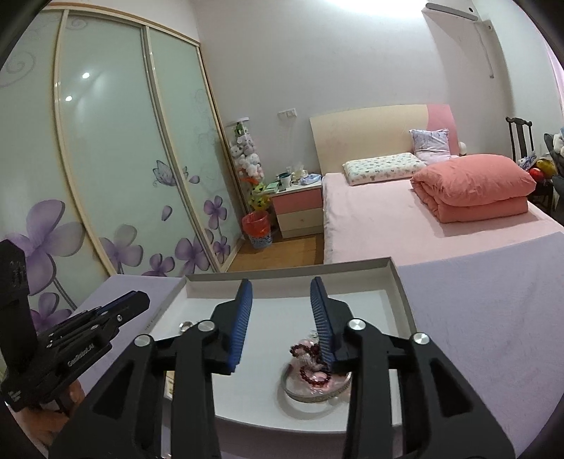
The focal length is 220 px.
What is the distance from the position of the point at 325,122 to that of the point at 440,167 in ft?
3.940

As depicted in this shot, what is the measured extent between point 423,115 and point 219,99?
2035 mm

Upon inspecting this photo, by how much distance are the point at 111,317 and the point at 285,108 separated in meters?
2.120

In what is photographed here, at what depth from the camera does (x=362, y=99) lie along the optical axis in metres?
1.665

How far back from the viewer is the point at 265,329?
0.247 metres

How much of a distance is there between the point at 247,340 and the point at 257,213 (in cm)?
187.7

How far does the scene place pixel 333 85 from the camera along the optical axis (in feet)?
5.454

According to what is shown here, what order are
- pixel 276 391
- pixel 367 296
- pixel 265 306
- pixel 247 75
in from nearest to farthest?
pixel 276 391 → pixel 367 296 → pixel 265 306 → pixel 247 75

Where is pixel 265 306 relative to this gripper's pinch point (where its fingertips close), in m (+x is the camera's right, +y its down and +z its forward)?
(-0.023, 0.069, 0.156)

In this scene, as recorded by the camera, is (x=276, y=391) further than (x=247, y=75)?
No

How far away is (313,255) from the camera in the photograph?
1.703m

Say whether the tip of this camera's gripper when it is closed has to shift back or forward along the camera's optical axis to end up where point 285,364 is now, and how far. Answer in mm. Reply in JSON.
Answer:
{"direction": "forward", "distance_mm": 66}

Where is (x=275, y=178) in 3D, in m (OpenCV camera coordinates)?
(-0.062, -0.510, 2.170)

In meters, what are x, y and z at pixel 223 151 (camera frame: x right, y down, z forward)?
(-0.590, -0.785, 2.057)

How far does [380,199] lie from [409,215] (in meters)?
0.280

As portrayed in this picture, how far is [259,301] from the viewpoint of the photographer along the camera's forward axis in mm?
297

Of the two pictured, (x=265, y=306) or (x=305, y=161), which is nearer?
(x=265, y=306)

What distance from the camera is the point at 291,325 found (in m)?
0.245

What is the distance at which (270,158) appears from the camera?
209.1cm

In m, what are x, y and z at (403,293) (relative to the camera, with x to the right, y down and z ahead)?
(0.130, 0.069, 0.201)

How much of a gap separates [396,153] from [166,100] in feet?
6.601

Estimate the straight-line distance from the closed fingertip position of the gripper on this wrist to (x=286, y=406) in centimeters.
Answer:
12.6

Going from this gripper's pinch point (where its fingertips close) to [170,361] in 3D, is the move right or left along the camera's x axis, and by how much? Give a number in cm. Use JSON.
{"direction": "left", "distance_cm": 4.3}

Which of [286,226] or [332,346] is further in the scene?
[286,226]

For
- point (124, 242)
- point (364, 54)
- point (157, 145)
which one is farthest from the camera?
point (364, 54)

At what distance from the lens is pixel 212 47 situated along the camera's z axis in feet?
5.341

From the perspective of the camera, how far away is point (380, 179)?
1492 mm
